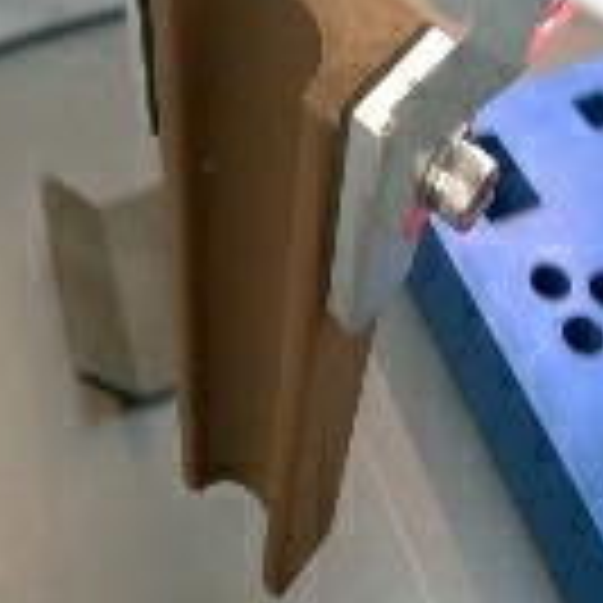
Query: How much more depth does pixel (x=523, y=120) have than pixel (x=546, y=473)?
Result: 3.8 in
Query: Please compare pixel (x=460, y=251) and pixel (x=437, y=192) and say which is nearer to the camera.
Result: Pixel (x=437, y=192)
Query: Distance of pixel (x=428, y=451) from the lens?
Result: 14.1 in
Query: Depth of pixel (x=596, y=600) from the viewer?
Result: 11.6 in
Query: Camera distance of pixel (x=541, y=351)?
Result: 12.8 in
Query: Work out how far pixel (x=546, y=473) is from pixel (x=523, y=120).
Result: 6.5 in
Query: Could you tell me how far apart pixel (x=541, y=351) and pixel (x=428, y=451) really are?
Result: 2.6 in
